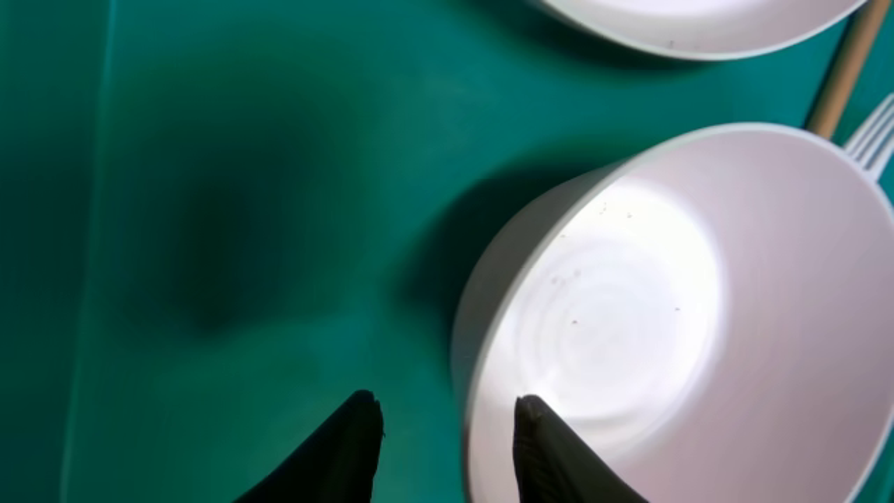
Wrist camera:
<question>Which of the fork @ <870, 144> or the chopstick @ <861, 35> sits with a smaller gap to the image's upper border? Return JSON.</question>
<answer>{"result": "the chopstick"}</answer>
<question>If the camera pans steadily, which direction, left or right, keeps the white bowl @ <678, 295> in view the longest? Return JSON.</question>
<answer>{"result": "right"}</answer>
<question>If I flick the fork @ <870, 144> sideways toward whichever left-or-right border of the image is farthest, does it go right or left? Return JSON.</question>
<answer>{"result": "left"}</answer>
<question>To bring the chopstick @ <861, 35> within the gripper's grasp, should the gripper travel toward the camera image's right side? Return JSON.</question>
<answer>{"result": "yes"}</answer>
